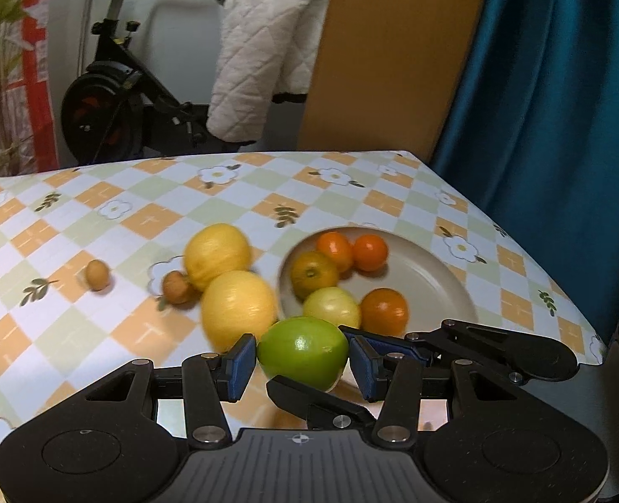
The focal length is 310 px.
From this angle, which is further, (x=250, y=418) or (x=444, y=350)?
(x=250, y=418)

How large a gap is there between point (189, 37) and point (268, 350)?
4.522 ft

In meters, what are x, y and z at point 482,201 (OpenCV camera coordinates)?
(0.388, -0.116, 0.623)

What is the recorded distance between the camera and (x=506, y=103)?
510 mm

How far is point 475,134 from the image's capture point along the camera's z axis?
60.0cm

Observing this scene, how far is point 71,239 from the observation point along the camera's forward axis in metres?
0.277

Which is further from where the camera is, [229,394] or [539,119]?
[539,119]

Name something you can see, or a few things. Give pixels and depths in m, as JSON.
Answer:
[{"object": "beige plate", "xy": [426, 273], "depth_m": 0.325}, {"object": "exercise bike", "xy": [111, 110], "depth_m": 0.926}, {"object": "pale yellow-green fruit", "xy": [332, 307], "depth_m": 0.226}, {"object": "quilted white cover", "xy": [263, 59], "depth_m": 0.680}, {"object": "green round fruit", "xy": [303, 352], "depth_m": 0.136}, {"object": "blue curtain", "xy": [540, 110], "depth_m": 0.435}]

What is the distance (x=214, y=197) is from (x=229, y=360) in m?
0.309

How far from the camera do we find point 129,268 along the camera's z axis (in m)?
0.269

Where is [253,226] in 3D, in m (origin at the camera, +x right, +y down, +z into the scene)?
(-0.064, -0.028, 0.353)

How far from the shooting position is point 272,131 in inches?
43.32

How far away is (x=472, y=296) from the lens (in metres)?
0.334

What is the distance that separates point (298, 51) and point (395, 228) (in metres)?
0.602

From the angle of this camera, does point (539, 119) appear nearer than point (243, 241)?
No

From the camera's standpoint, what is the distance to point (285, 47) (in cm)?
68.0

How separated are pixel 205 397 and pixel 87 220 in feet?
1.119

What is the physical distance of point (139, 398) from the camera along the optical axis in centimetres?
6.7
